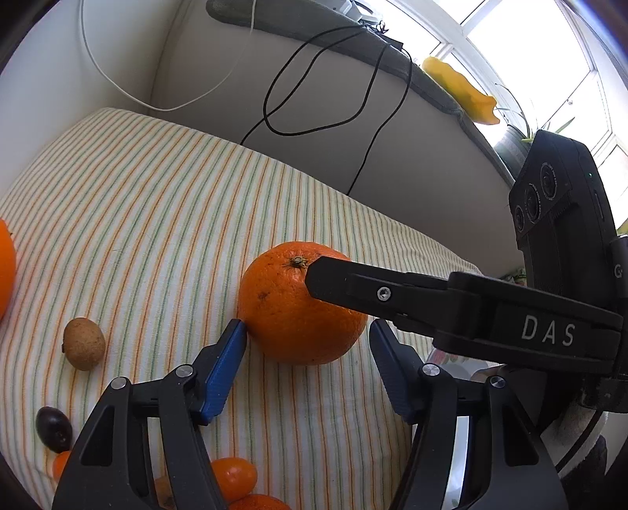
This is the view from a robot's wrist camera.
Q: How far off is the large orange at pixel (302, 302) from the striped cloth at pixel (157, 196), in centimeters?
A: approx. 13.4 centimeters
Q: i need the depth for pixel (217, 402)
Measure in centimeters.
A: approx. 6.9 centimeters
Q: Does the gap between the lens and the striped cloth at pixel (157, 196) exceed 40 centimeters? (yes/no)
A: no
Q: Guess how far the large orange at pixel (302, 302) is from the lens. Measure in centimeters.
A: approx. 10.7 centimeters
